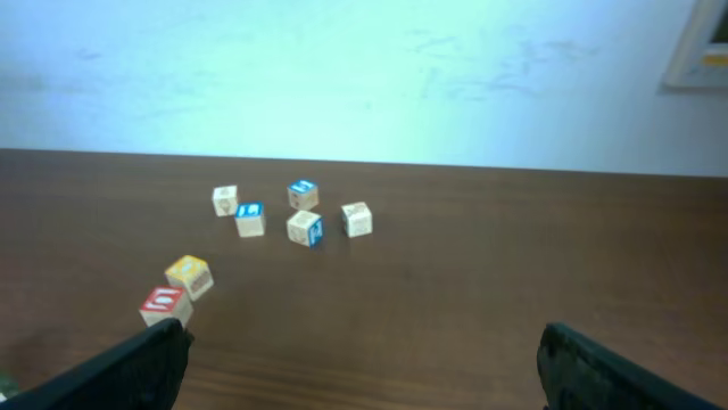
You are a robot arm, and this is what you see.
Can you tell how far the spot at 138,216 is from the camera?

514 mm

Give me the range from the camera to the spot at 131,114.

647 mm

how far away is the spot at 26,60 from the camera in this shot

617 mm

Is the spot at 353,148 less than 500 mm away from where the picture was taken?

nope

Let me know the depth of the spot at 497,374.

307 mm

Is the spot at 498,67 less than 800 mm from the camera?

yep

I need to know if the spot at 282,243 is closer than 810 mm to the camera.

yep

